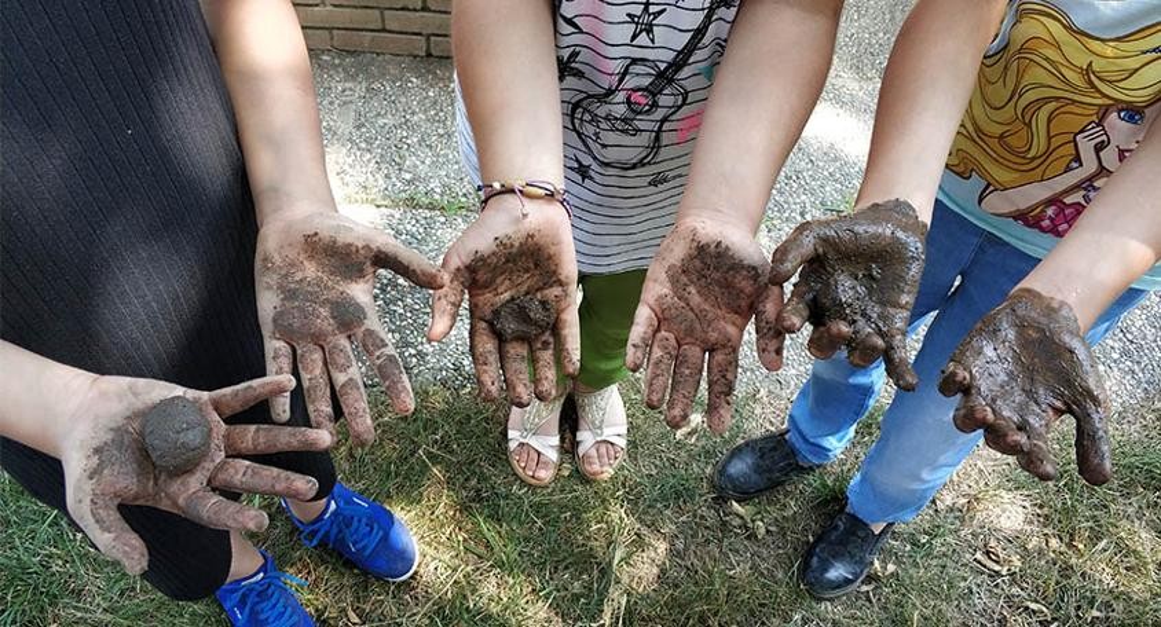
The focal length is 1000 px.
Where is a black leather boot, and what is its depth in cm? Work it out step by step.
Pixel: (757, 466)
Endpoints: (714, 484), (793, 453)
Size in the image = √((793 − 714)² + (484 − 453)²) = 85 px
True size ≈ 11.6 cm
Depth = focal length × true size / size in the image = 1000 × 11.6 / 85 = 136.5 cm
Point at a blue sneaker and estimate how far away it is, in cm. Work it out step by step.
Pixel: (362, 534)
Endpoints: (282, 499), (418, 564)
Size in the image = √((418 − 282)² + (564 − 499)²) = 151 px
True size ≈ 18.9 cm
Depth = focal length × true size / size in the image = 1000 × 18.9 / 151 = 125.2 cm
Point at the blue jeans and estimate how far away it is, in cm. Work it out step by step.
Pixel: (920, 410)
Endpoints: (849, 509), (1008, 245)
Size in the image = √((1008 − 849)² + (509 − 245)²) = 308 px
True size ≈ 35.0 cm
Depth = focal length × true size / size in the image = 1000 × 35.0 / 308 = 113.6 cm
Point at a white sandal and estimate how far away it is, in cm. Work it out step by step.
Pixel: (597, 428)
Endpoints: (599, 480), (603, 388)
Size in the image = √((603 − 599)² + (480 − 388)²) = 92 px
True size ≈ 13.0 cm
Depth = focal length × true size / size in the image = 1000 × 13.0 / 92 = 141.3 cm
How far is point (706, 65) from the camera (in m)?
1.00
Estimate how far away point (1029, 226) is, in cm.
99.4
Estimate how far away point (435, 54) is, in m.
1.98
